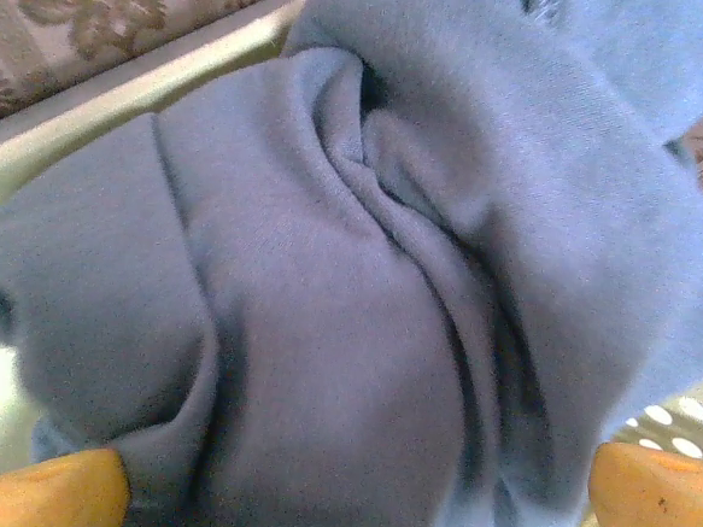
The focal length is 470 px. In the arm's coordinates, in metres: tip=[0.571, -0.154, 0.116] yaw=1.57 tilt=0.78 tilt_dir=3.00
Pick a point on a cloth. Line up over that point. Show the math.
Cloth: at (356, 294)
Where the gripper would land: (359, 468)
Offset right in the picture ≈ -0.002 m
Offset up in the picture ≈ 0.032 m
Picture right, in the arm's axes = (cos(yaw), sin(yaw)) = (cos(1.57), sin(1.57)) = (0.001, 1.000)
Picture up, in the arm's axes = (-sin(yaw), cos(yaw)) = (-1.000, 0.001)
Move = offset right * picture right + offset up * picture up = -0.002 * (0.001, 1.000) + 0.032 * (-1.000, 0.001) = (-0.032, -0.002) m
Goal = tip + move = (0.571, -0.154) + (-0.032, -0.002) = (0.539, -0.156) m
Distance to move = sqrt((-0.032)^2 + (-0.002)^2) = 0.032 m
Lined up before moving (within 0.02 m)? 0.032 >= 0.02, so no
